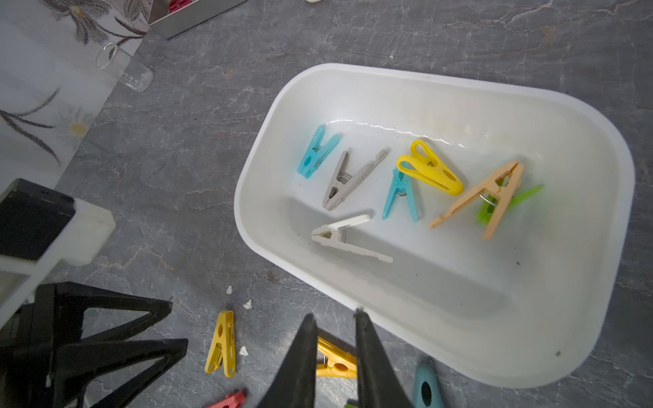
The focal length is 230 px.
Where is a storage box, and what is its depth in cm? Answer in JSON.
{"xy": [353, 68], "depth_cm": 19.2}
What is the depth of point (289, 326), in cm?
22.3
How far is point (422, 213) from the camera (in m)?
0.20
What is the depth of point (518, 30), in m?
0.22
